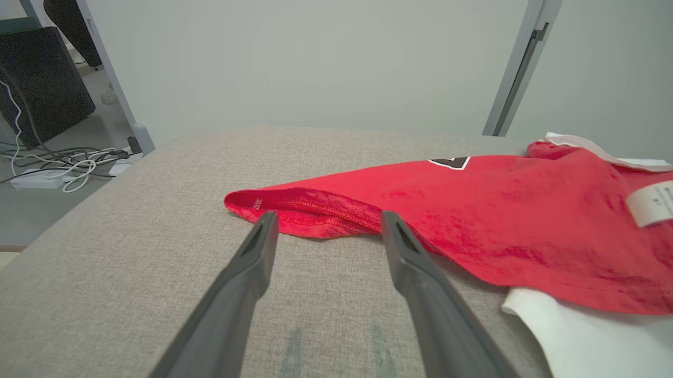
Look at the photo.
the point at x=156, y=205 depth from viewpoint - 9.7 inches
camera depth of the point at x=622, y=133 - 24.3 inches
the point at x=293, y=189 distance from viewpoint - 8.2 inches
